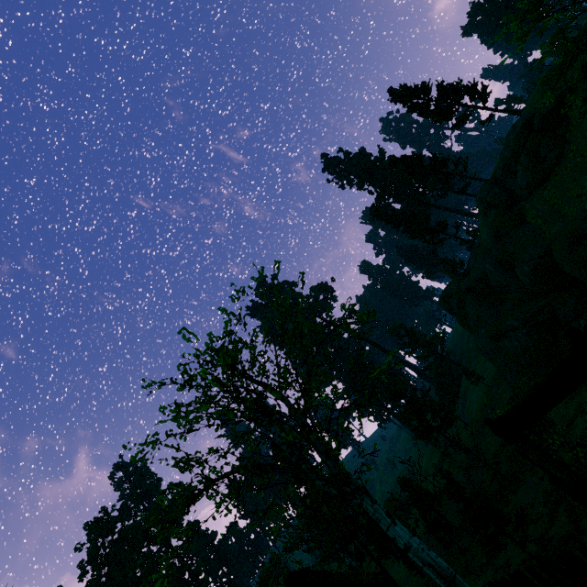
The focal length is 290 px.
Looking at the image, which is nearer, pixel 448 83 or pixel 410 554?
pixel 410 554

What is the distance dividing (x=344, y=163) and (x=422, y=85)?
114 feet

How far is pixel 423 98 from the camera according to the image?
3728 cm

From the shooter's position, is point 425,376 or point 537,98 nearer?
point 537,98

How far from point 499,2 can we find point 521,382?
290 ft

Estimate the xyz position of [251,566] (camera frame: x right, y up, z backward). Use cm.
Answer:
(-1091, -7135, -7675)

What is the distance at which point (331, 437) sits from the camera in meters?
10.6

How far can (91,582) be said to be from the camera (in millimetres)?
46812

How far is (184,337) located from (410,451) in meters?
87.3

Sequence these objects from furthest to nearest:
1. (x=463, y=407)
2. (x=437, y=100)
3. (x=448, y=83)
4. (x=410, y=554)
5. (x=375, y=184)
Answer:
(x=375, y=184) → (x=463, y=407) → (x=437, y=100) → (x=448, y=83) → (x=410, y=554)

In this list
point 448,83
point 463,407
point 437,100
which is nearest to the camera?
point 448,83

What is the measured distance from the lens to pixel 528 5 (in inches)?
466

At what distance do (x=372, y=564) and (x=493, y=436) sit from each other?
4816 cm

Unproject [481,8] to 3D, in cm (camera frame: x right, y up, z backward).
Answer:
(4467, 6750, -6956)

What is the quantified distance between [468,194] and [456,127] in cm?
2454

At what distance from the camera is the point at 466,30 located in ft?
243

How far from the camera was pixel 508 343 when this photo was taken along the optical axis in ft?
78.2

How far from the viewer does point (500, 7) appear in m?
67.4

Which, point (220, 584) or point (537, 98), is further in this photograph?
point (220, 584)

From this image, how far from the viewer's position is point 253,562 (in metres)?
75.7

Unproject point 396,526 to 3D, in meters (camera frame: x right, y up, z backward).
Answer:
(3.63, -8.20, -10.31)

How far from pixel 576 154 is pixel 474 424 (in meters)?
31.2

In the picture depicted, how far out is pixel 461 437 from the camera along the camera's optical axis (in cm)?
5056
